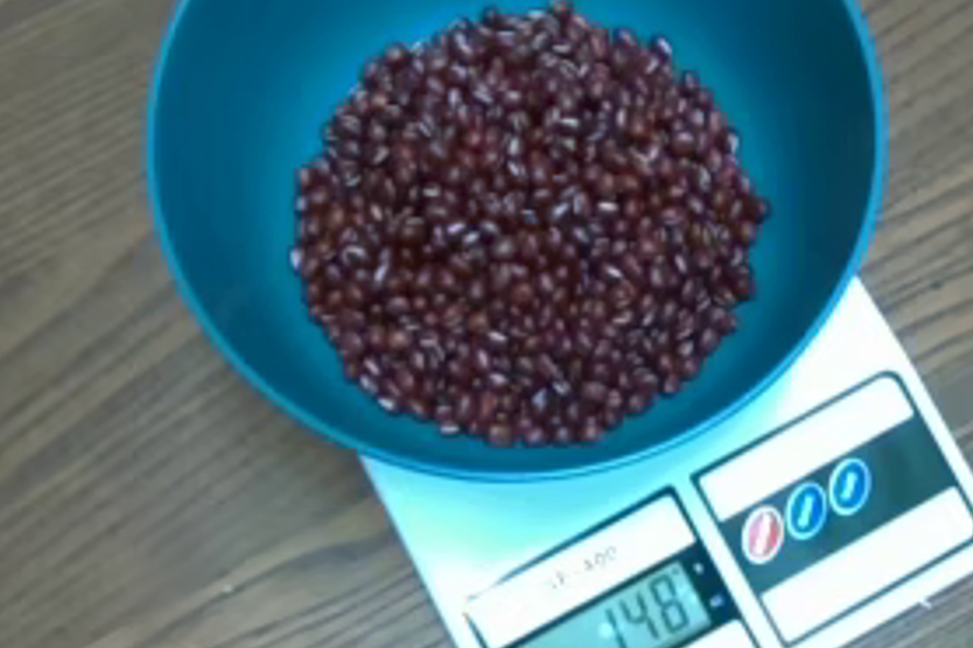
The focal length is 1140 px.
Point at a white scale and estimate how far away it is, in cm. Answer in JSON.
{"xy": [656, 583], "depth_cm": 32.1}
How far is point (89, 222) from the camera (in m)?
0.363
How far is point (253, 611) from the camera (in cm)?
33.6
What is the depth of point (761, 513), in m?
0.325
